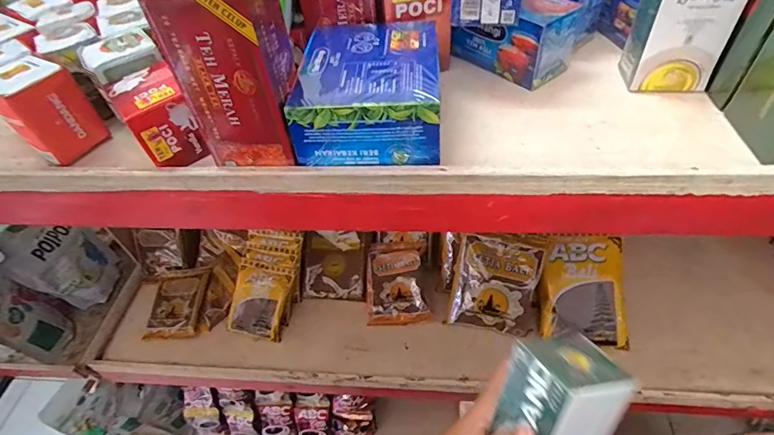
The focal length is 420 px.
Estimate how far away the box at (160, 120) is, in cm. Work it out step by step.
Edge pixels: (133, 73), (179, 167)
Physical span ≈ 8.6 cm
Span in pixels = √((179 − 133)² + (167 − 73)²) = 105 px
Distance = focal length × physical span / span in pixels = 420 × 8.6 / 105 = 34.4 cm
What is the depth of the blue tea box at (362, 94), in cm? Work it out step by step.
Edge pixels: (285, 102), (440, 102)
Physical span ≈ 12.6 cm
Span in pixels = 440 − 285 = 155 px
Distance = focal length × physical span / span in pixels = 420 × 12.6 / 155 = 34.1 cm
